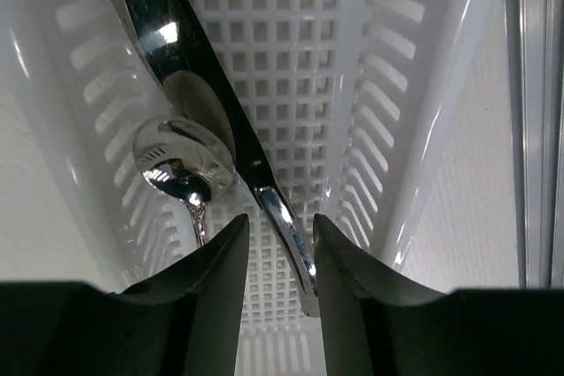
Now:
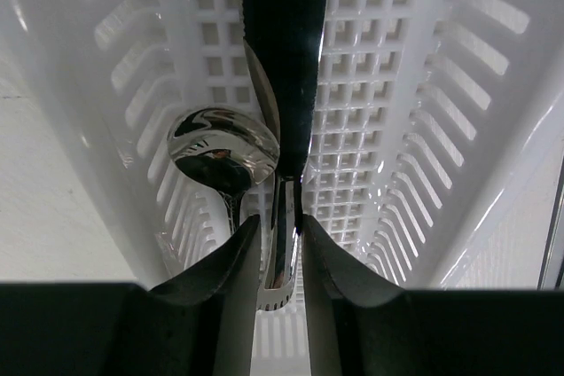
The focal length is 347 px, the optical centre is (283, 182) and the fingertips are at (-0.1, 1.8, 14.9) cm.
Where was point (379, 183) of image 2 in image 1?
[331, 177]
